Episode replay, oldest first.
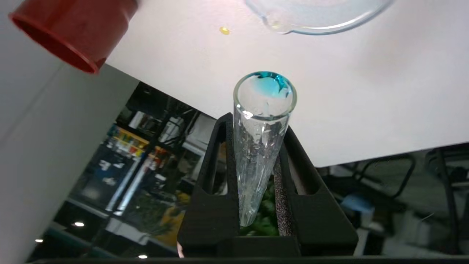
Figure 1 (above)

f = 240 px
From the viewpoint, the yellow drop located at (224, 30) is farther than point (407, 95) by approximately 0.03 metres.
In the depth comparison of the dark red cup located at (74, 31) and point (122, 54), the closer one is the dark red cup located at (74, 31).
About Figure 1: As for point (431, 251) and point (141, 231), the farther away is point (141, 231).
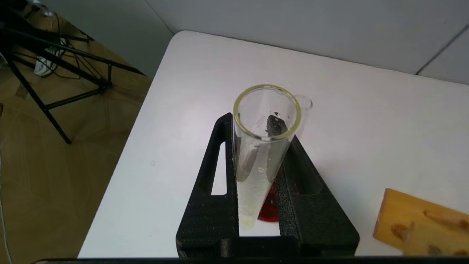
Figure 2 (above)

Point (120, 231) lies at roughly 0.38 metres from the camera.
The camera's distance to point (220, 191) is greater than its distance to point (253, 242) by 0.28 metres.
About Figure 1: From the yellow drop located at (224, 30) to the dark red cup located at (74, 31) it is 0.14 metres.
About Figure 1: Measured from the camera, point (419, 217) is 2.58 metres away.
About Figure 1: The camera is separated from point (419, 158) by 1.67 metres.
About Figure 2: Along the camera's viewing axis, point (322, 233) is 0.07 metres out.
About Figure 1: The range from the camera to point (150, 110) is 1.65 metres.
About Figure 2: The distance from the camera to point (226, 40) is 0.41 metres.
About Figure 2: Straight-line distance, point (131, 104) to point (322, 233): 1.49 metres.
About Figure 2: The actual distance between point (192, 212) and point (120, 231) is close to 0.37 metres.
